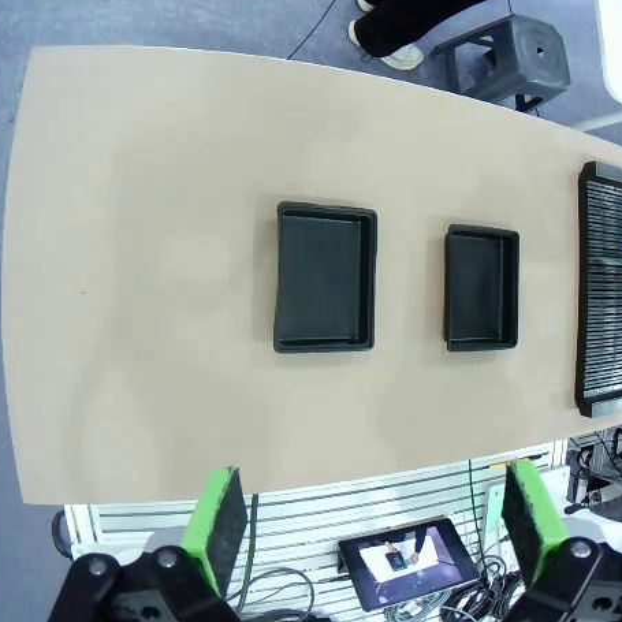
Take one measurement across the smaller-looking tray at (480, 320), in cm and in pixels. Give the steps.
Real span ≈ 19.0 cm
Opposite edges: (480, 351), (483, 228)
Span in the image = √((483 - 480)² + (351 - 228)²) = 123 px
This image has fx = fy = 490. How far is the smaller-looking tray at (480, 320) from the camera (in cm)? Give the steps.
Distance from the camera = focal length · real span / span in the image = 490 · 19.0 / 123 = 75.7 cm
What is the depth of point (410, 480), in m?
0.908
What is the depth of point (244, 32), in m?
1.361
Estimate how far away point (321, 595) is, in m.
0.850
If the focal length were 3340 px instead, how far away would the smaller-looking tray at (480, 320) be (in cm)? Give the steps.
Distance from the camera = focal length · real span / span in the image = 3340 · 19.0 / 123 = 515.9 cm
